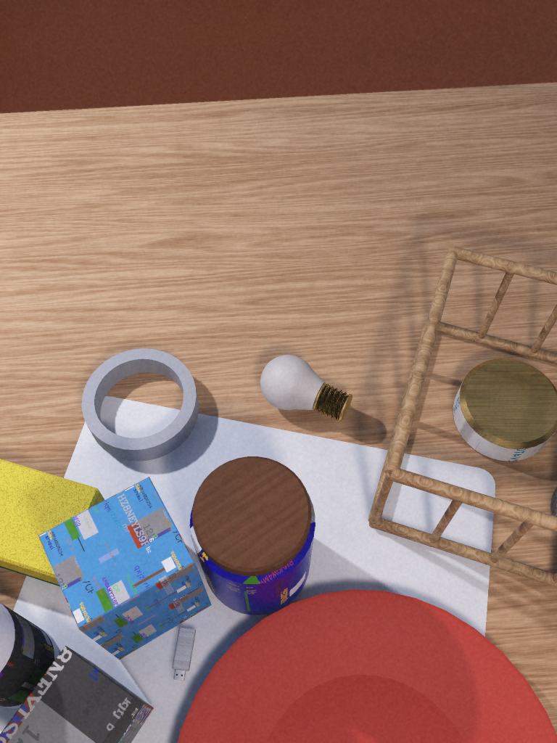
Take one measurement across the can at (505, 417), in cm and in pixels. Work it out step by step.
Real size ≈ 8.8 cm
Opposite edges: (505, 358), (505, 461)
Size in the image = 461 − 358 = 103 px
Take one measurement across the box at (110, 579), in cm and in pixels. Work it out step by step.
Real size ≈ 7.7 cm
Opposite edges: (67, 603), (183, 541)
Size in the image = √((183 − 67)² + (603 − 541)²) = 132 px
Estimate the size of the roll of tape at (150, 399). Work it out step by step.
Real size ≈ 9.6 cm
Opposite edges: (90, 430), (193, 378)
Size in the image = √((193 − 90)² + (430 − 378)²) = 115 px
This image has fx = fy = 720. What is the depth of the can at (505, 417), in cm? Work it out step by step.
Distance from the camera = focal length × real size ÷ size in the image = 720 × 8.8 ÷ 103 = 61.5 cm
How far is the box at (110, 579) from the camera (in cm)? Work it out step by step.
Distance from the camera = focal length × real size ÷ size in the image = 720 × 7.7 ÷ 132 = 42.0 cm
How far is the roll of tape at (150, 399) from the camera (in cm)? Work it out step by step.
Distance from the camera = focal length × real size ÷ size in the image = 720 × 9.6 ÷ 115 = 60.1 cm
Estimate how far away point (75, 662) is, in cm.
46.2
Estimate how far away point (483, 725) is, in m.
0.507
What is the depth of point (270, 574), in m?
0.460
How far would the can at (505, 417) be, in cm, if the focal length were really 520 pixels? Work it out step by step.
Distance from the camera = focal length × real size ÷ size in the image = 520 × 8.8 ÷ 103 = 44.4 cm
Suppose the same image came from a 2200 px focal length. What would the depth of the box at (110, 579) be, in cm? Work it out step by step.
Distance from the camera = focal length × real size ÷ size in the image = 2200 × 7.7 ÷ 132 = 128.3 cm
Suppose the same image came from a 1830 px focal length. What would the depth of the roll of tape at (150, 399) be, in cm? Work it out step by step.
Distance from the camera = focal length × real size ÷ size in the image = 1830 × 9.6 ÷ 115 = 152.8 cm
